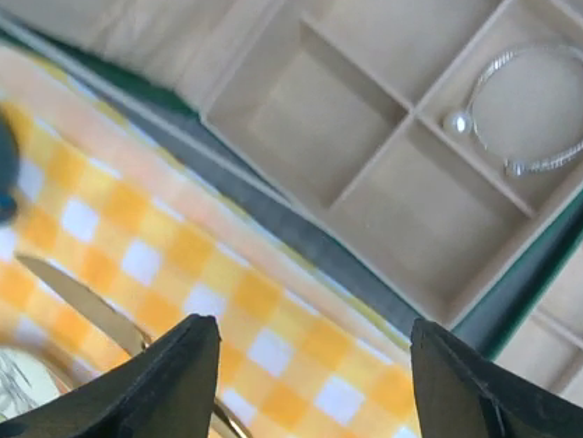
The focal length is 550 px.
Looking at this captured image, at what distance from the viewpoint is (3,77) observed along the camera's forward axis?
1.274 feet

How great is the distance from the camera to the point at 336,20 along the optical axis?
31.8 cm

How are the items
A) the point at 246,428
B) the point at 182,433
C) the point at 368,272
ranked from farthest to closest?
the point at 246,428, the point at 368,272, the point at 182,433

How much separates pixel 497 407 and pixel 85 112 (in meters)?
0.35

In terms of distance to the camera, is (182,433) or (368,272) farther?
(368,272)

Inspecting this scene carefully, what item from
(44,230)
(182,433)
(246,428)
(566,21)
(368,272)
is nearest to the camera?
(182,433)

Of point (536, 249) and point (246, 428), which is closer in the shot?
point (536, 249)

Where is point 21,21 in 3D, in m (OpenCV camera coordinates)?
(-0.101, -0.074, 0.218)

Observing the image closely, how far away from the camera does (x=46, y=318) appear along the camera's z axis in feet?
1.30

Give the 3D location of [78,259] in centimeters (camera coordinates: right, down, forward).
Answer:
(-14.5, 2.8, 38.2)

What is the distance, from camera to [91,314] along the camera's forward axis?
0.38 meters

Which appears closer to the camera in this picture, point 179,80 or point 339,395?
point 179,80

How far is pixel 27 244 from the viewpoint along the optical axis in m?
0.40

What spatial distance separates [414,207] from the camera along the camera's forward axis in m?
0.31

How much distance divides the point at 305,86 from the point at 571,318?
20.0 cm

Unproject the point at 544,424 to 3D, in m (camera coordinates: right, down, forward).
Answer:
(0.035, 0.028, 0.071)

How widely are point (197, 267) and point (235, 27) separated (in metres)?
0.15

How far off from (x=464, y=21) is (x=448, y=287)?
145mm

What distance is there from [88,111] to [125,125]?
0.03 meters

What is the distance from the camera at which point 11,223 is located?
39.7 centimetres

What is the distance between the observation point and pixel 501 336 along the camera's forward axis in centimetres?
30.2

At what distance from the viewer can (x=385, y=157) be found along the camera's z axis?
312 mm

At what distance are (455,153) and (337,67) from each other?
0.08 metres
